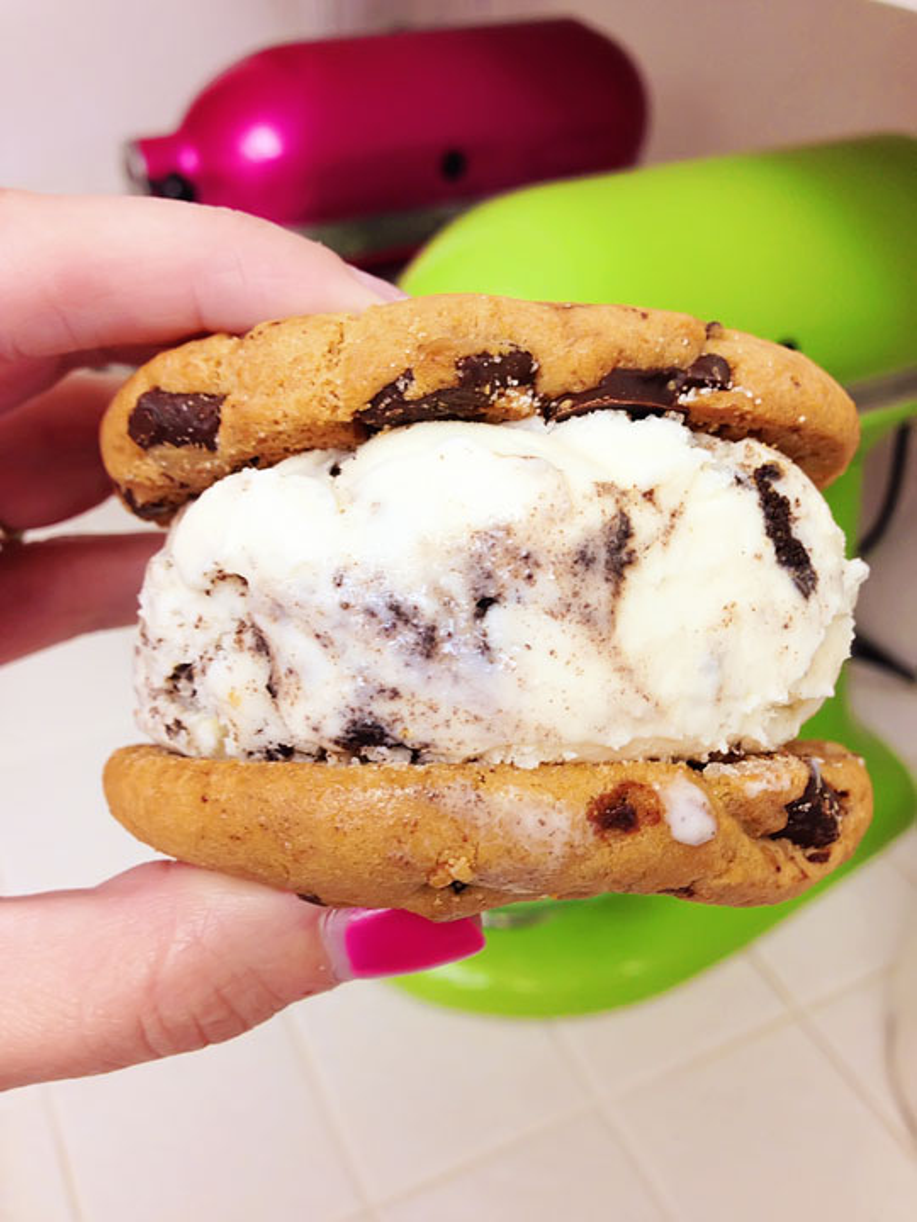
(1) Tell me the distance between the bottom cookie seen at (x=500, y=824) and the cookies and cream ice cream seen at (x=498, y=599). [millimetres]
Solution: About 24mm.
(2) Camera-to-cookies and cream ice cream range, in millimetres?
Solution: About 173mm.
(3) What's the camera's distance to the spot at pixel (x=488, y=659), in millimetres?
Solution: About 173mm.
(4) depth from camera for the top cookie seen at (x=454, y=381)
[millimetres]
Solution: About 175mm.
